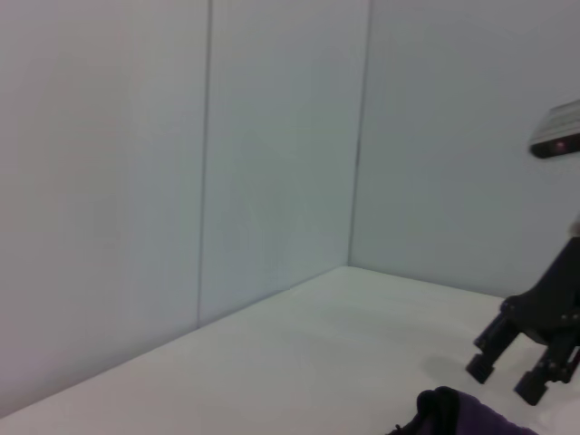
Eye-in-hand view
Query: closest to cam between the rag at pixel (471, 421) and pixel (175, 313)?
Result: The rag at pixel (471, 421).
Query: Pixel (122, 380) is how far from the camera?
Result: 52.6 centimeters.
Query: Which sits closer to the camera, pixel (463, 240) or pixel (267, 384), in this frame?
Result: Pixel (267, 384).
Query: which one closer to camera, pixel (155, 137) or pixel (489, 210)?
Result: Pixel (155, 137).
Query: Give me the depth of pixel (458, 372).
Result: 58.9 centimeters.
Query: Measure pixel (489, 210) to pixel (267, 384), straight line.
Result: 48.7 centimeters.
